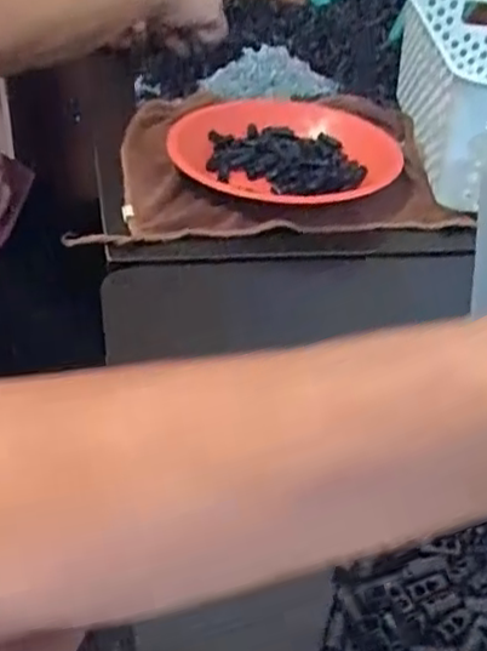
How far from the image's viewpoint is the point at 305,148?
0.742 meters

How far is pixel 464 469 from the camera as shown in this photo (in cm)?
19.4

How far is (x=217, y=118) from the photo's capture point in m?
0.754

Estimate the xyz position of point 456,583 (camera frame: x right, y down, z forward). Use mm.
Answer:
(94, 114, 341)

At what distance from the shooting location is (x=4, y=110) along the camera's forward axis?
92.5cm

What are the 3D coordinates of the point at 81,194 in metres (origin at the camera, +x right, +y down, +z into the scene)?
(-0.250, -0.201, 1.249)

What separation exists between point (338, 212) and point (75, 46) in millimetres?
363

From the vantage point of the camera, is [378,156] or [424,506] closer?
[424,506]

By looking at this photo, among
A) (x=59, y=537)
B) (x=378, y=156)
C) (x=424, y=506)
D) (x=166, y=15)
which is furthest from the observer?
(x=166, y=15)

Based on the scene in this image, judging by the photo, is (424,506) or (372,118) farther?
(372,118)

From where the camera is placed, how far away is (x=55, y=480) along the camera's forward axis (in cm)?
24.0

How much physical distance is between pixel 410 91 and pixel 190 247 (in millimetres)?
438

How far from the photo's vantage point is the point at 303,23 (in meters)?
1.092

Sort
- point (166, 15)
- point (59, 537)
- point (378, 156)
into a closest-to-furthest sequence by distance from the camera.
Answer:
point (59, 537) < point (378, 156) < point (166, 15)

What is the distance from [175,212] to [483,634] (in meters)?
0.409

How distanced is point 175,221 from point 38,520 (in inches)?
15.83

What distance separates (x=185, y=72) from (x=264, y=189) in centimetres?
41.8

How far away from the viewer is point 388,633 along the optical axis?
32.1cm

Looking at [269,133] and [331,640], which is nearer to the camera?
[331,640]

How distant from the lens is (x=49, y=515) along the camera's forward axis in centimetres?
24.5

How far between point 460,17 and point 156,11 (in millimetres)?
326

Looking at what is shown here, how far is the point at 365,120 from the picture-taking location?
2.479 feet

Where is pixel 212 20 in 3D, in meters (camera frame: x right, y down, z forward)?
(-0.034, -0.329, 0.892)
